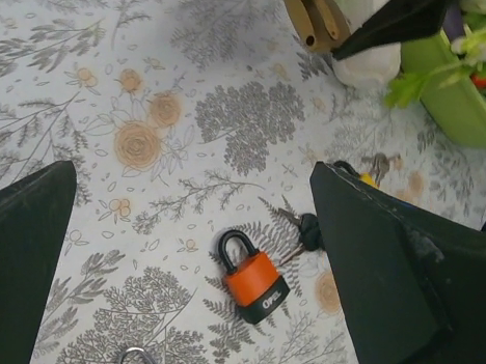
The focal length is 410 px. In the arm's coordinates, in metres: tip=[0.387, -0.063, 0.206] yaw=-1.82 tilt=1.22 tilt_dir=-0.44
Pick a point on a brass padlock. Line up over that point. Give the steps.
Brass padlock: pixel (317, 17)
Going straight down, the gripper lands at: (82, 207)
Error right in the image ≈ 0.155 m
Error up in the image ≈ 0.154 m
Image right, in the arm's axes = (cos(yaw), sin(yaw)) = (cos(-1.82), sin(-1.82)) = (-0.247, -0.969)
Image up, in the arm's axes = (-sin(yaw), cos(yaw)) = (0.969, -0.247)
Move = error right × image right + error up × image up = 0.155 × (-0.247, -0.969) + 0.154 × (0.969, -0.247) = (0.111, -0.188) m
Goal = tip + move = (0.387, -0.063) + (0.111, -0.188) = (0.498, -0.251) m
Distance to move = √(0.111² + (-0.188)²) = 0.218 m
Lined up before moving (within 0.02 m)? 0.218 ≥ 0.02, so no
